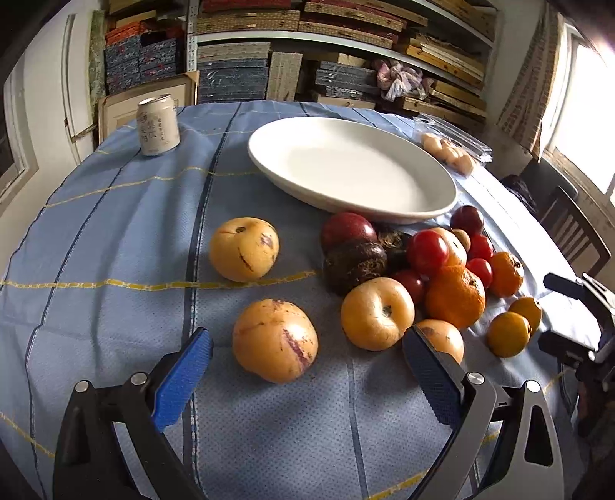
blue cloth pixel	[115, 230]
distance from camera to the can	0.242 m
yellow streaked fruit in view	yes
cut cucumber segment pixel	not found
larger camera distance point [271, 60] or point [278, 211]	point [271, 60]
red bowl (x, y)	not visible
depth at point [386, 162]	0.310 m
